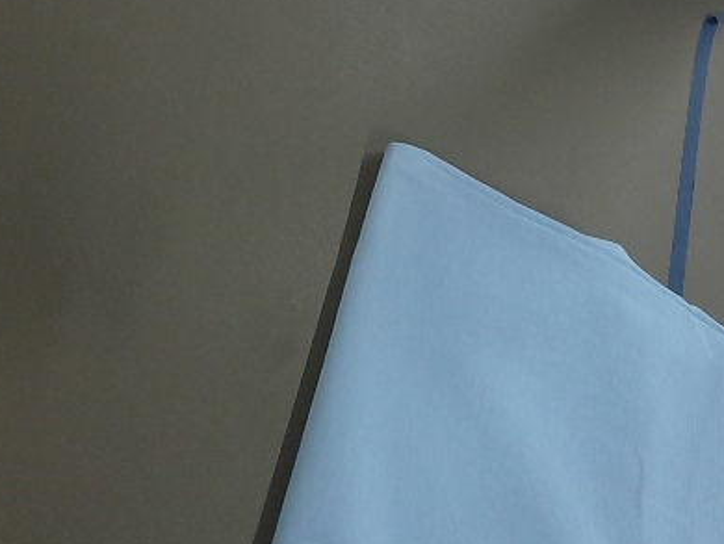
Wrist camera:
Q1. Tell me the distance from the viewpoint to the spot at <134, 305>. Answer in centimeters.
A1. 26.7 centimeters

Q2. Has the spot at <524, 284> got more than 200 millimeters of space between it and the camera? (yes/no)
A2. yes

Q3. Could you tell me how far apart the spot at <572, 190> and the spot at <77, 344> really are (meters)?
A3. 0.214 meters

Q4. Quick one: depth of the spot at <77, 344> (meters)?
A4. 0.257 meters

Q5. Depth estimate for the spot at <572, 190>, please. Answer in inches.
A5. 14.5 inches

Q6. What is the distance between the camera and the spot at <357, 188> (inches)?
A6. 12.4 inches

